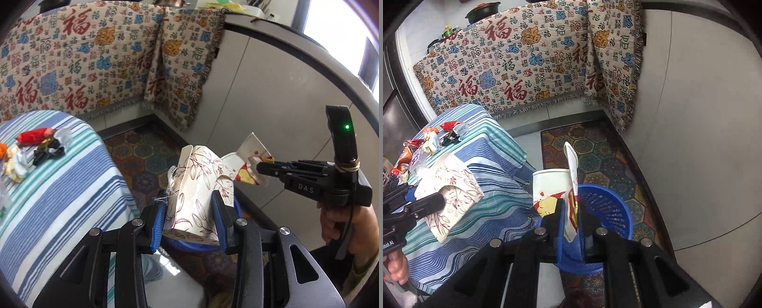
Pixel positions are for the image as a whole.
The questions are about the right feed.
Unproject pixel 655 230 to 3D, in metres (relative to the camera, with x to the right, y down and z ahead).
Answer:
(0.378, 0.293, 0.511)

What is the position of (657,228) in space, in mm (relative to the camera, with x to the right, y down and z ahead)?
(388, 288, 510)

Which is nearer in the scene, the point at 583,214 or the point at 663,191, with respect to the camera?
the point at 583,214

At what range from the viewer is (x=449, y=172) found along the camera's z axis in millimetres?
106

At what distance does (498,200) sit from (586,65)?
0.65 metres

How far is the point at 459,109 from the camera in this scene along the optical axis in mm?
412

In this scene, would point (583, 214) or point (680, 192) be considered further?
point (680, 192)

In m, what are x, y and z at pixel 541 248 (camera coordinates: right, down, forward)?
(-0.015, 0.043, 0.065)

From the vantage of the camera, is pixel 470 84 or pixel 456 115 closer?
pixel 456 115

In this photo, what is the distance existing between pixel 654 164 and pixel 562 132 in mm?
613

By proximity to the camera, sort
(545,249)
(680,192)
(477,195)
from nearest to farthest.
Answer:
(545,249), (477,195), (680,192)

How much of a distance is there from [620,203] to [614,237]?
0.33 meters

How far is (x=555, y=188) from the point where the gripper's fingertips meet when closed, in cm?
3.2

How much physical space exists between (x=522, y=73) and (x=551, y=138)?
44.3 centimetres

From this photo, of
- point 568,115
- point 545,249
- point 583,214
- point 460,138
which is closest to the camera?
point 545,249

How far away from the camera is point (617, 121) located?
61.4 centimetres

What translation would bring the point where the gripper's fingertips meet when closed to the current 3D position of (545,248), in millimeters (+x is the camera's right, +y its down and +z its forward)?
(-14, 6, -65)

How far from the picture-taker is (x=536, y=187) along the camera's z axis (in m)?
0.16

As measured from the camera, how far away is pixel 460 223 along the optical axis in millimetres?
183

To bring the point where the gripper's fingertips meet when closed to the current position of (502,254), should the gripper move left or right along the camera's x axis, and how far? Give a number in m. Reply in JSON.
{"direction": "left", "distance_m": 0.035}

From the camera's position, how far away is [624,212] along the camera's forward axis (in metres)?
0.36

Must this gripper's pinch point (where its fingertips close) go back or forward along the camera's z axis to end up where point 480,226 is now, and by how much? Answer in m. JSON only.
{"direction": "forward", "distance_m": 0.103}

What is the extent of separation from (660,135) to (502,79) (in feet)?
2.38

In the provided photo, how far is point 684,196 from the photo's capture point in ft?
1.06

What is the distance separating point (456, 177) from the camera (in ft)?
0.36

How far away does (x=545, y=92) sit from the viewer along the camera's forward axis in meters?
0.69

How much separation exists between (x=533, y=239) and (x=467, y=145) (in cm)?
30.1
